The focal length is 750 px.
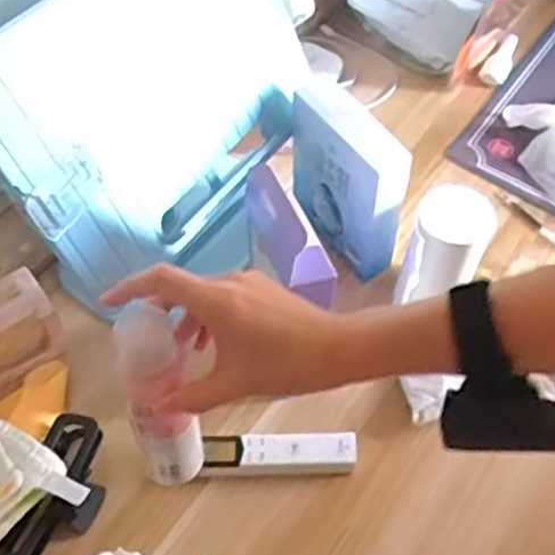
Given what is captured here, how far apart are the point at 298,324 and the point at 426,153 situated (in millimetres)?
522

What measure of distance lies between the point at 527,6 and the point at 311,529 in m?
0.805

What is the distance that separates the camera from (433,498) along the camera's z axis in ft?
2.077

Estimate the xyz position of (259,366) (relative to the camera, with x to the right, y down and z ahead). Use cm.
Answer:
(-1.0, 5.0, 43.2)

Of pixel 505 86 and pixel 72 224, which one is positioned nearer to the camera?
pixel 72 224

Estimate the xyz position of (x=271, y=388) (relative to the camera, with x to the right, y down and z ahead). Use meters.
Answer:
(-0.003, 0.064, 0.436)

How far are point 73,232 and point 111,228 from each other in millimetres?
31

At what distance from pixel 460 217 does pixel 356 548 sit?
0.970 feet

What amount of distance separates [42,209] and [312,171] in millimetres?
288

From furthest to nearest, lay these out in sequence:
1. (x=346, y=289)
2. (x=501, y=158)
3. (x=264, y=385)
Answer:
1. (x=501, y=158)
2. (x=346, y=289)
3. (x=264, y=385)

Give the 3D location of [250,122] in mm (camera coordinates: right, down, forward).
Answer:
(-24, -143, 697)

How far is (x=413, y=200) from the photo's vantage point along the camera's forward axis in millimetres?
832

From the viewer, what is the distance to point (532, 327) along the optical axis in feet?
1.308

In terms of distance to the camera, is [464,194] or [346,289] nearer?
[464,194]

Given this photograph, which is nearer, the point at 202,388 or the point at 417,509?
the point at 202,388

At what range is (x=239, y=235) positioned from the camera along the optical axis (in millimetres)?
666

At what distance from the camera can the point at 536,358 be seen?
1.323 feet

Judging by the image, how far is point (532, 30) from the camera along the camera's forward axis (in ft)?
3.560

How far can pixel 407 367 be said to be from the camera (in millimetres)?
423

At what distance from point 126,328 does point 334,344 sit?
12.1 cm

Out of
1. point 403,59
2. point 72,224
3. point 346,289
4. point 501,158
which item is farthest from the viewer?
point 403,59

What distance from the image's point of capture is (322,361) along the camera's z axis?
42.8 centimetres

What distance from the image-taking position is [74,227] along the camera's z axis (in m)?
0.583
